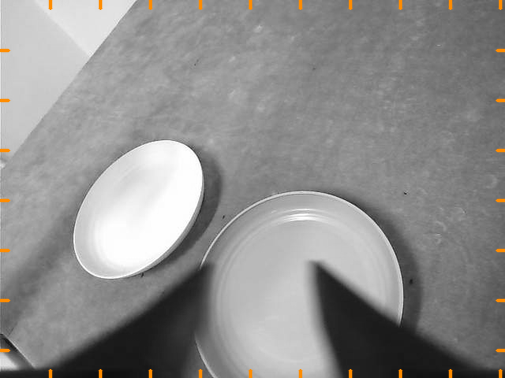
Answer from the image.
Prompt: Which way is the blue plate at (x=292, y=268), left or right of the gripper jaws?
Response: right

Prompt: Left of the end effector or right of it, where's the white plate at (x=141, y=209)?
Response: left

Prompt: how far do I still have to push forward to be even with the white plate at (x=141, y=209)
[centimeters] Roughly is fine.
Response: 34

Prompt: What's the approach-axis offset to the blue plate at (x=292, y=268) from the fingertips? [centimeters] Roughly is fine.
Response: 19

